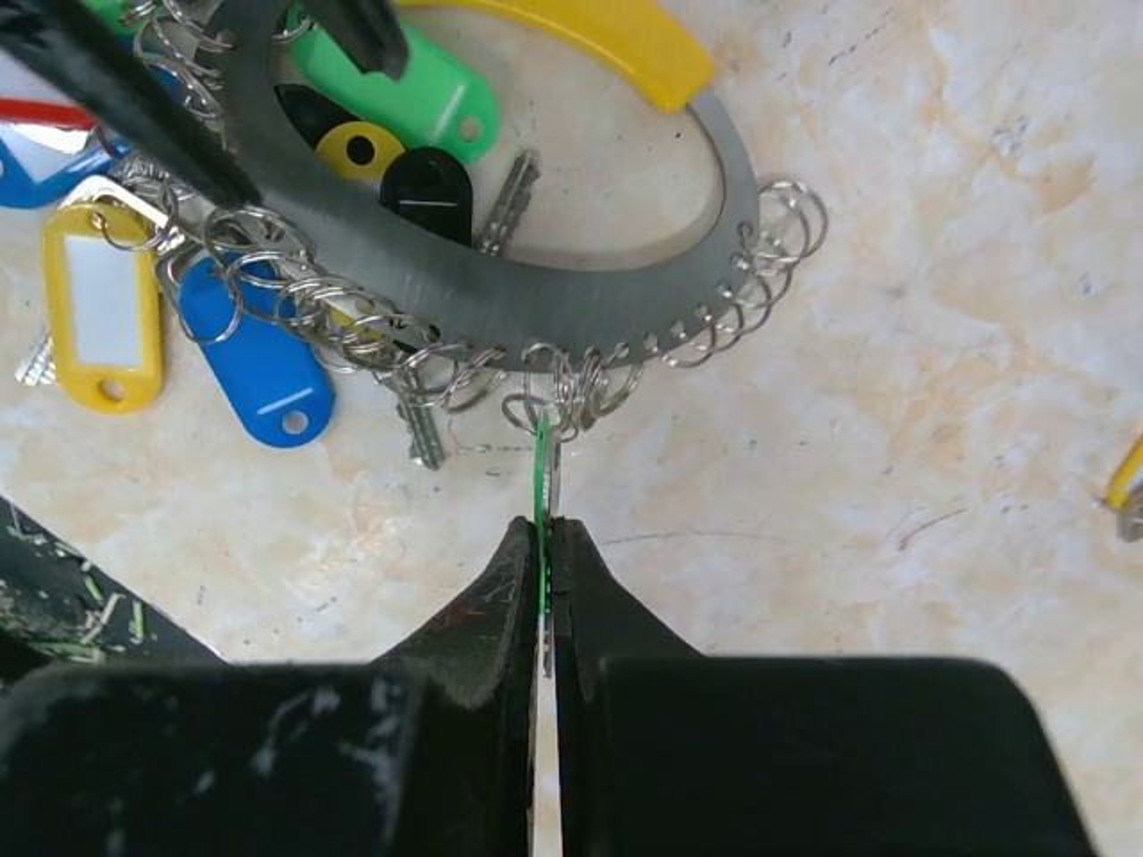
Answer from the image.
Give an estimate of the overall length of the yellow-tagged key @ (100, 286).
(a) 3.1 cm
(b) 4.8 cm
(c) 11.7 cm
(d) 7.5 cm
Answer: b
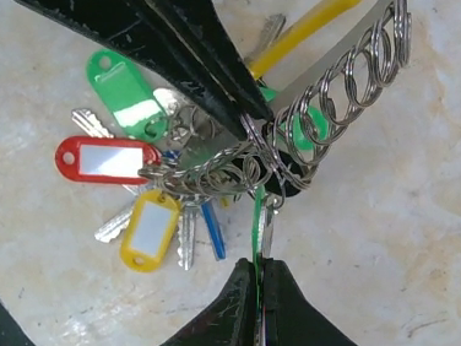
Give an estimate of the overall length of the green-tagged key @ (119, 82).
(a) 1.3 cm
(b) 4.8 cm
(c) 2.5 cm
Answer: b
